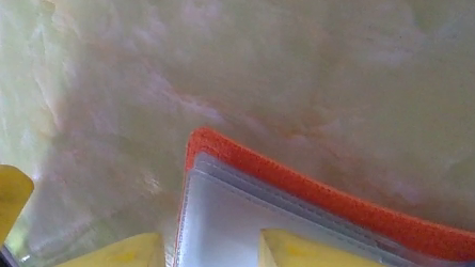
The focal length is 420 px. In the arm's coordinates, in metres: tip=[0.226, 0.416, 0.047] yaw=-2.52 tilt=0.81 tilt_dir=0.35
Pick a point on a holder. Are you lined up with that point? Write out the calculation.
Holder: pixel (371, 210)
Where the gripper would land if it went straight down: (270, 213)
Offset right in the image ≈ 0.023 m
Offset up in the image ≈ 0.007 m
Image right, in the arm's axes = (cos(yaw), sin(yaw)) = (cos(-2.52), sin(-2.52)) = (-0.813, -0.582)
Image up, in the arm's axes = (-sin(yaw), cos(yaw)) = (0.582, -0.813)
Move = offset right × image right + offset up × image up = 0.023 × (-0.813, -0.582) + 0.007 × (0.582, -0.813) = (-0.015, -0.019) m
New position = tip + move = (0.226, 0.416) + (-0.015, -0.019) = (0.211, 0.397) m
Length of the move = √((-0.015)² + (-0.019)²) = 0.024 m
Lined up (within 0.02 m)? 0.024 ≥ 0.02, so no
